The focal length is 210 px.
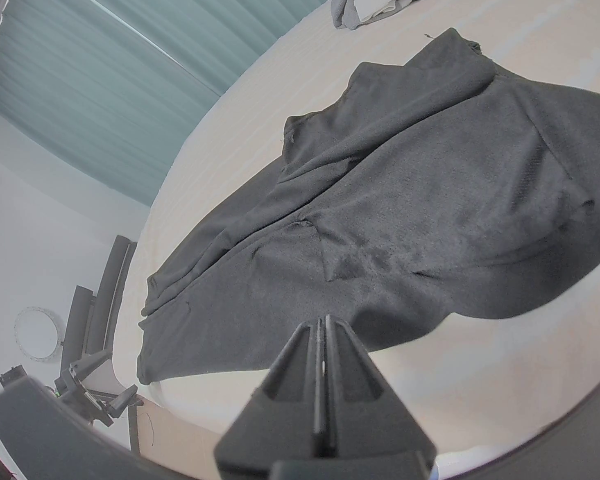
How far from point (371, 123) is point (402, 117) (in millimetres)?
35

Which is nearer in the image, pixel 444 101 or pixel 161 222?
pixel 444 101

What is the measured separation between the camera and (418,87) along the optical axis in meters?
0.124

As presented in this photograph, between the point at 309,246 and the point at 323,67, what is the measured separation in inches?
12.46

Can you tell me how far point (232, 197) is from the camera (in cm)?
28.0

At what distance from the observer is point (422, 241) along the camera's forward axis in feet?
0.309

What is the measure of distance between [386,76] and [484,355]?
8.97 inches

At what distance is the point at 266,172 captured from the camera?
24.3 cm

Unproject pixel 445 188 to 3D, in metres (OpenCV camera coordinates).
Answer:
(0.076, -0.025, 0.093)

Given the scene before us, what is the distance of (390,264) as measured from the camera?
104mm

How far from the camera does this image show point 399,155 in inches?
4.65

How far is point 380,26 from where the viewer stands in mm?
221

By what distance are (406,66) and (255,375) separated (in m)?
0.297

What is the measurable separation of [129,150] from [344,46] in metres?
2.209

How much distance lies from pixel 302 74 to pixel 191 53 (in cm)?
141.8

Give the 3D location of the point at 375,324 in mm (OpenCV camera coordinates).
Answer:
(38, 44, 103)

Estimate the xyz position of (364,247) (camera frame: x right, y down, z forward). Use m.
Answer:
(0.036, 0.005, 0.114)

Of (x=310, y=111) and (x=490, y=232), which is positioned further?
(x=310, y=111)

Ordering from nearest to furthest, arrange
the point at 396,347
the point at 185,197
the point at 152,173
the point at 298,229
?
1. the point at 396,347
2. the point at 298,229
3. the point at 185,197
4. the point at 152,173

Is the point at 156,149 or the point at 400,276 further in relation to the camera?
the point at 156,149

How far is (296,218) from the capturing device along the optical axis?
16.9 cm

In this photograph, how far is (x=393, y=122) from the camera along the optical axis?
0.126 meters

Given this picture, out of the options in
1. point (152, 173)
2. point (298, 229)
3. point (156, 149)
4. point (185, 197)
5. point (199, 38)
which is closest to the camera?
point (298, 229)
